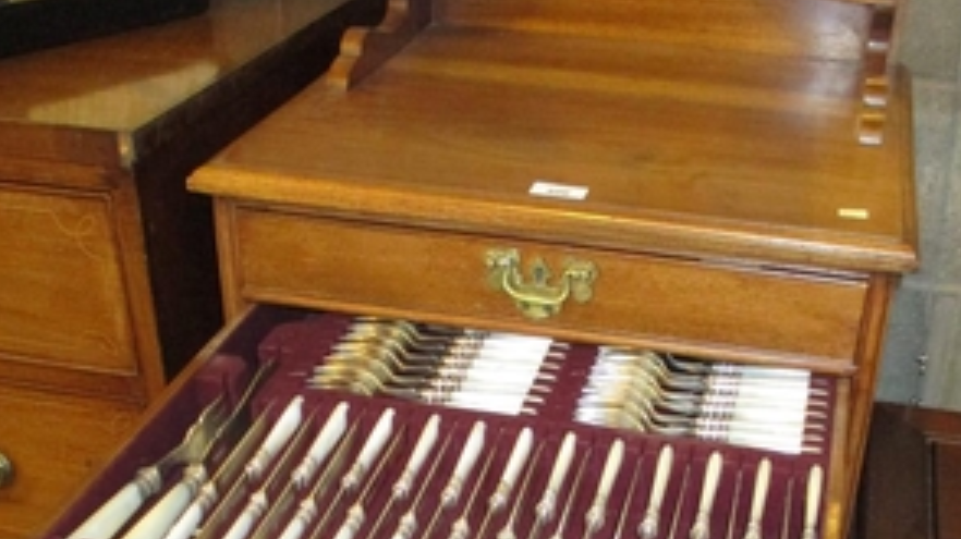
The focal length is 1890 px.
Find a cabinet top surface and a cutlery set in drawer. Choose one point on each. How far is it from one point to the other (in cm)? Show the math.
Cabinet top surface: pixel (619, 76), depth ~ 141.2 cm
Cutlery set in drawer: pixel (488, 481), depth ~ 123.0 cm
Difference in the image plane ~ 32.0 cm
Depth difference = 141.2 - 123.0 = 18.2 cm
Total distance = sqrt(difference in the image plane**2 + depth difference**2) = sqrt(32.0**2 + 18.2**2) = 36.8 cm
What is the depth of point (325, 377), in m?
1.298
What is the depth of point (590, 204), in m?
1.189
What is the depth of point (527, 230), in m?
1.191
